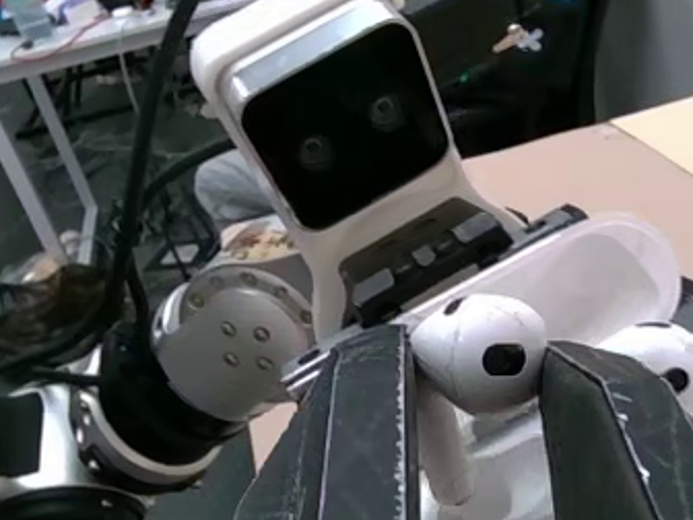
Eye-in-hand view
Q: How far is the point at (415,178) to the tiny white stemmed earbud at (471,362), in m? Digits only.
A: 0.097
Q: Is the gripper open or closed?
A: Closed on a white earbud
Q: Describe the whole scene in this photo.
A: Two dark gripper fingers in the foreground hold a white earbud with a stem, with a second white earbud partly visible at the right edge. Behind them are an open, pale translucent case and another robot arm with a white, rounded housing that has a black square face. A tan tabletop is on the right, and a white table with cables is in the cluttered background on the left.
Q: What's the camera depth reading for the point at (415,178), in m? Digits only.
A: 0.189
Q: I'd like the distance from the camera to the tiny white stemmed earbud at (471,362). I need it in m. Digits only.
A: 0.097
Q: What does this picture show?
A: A robot gripper holds a white earbud between its dark fingers, close to another robot arm and an open, pale case.
